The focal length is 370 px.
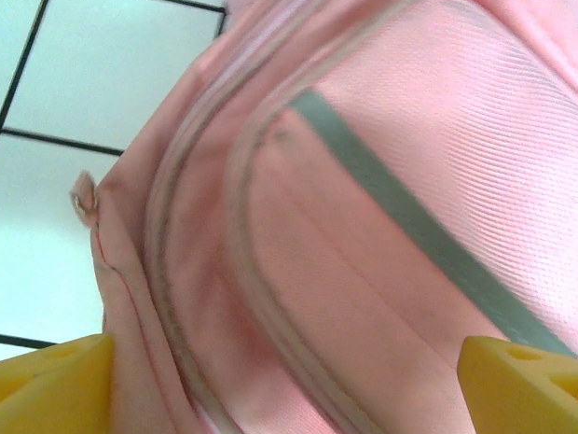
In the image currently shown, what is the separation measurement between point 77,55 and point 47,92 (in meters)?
0.027

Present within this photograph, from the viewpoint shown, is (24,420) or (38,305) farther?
(38,305)

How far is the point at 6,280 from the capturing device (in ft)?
0.569

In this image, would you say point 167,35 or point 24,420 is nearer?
point 24,420

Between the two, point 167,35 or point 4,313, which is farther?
point 167,35

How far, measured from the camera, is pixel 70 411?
7.1cm

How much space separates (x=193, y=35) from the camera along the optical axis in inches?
8.32

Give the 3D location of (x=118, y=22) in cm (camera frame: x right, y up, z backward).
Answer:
(-9.7, 11.1, -20.8)

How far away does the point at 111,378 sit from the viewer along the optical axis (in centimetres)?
8.7

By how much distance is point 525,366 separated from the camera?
0.074 metres

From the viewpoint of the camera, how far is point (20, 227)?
179mm

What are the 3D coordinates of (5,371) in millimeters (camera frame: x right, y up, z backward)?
(-56, -30, -71)

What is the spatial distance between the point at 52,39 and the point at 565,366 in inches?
10.25

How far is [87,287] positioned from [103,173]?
0.190ft

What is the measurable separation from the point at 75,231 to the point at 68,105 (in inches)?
2.71

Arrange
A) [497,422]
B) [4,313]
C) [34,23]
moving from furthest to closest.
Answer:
1. [34,23]
2. [4,313]
3. [497,422]

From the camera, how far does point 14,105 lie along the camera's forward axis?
0.628ft

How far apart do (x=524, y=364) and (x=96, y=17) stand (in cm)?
25.1

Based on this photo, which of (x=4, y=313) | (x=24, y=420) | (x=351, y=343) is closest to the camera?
(x=24, y=420)

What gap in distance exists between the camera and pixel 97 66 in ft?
0.660

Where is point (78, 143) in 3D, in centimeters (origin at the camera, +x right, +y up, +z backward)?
(-11.0, 3.9, -19.1)

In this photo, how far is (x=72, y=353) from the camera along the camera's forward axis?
3.10 inches

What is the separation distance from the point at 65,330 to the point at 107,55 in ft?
0.482
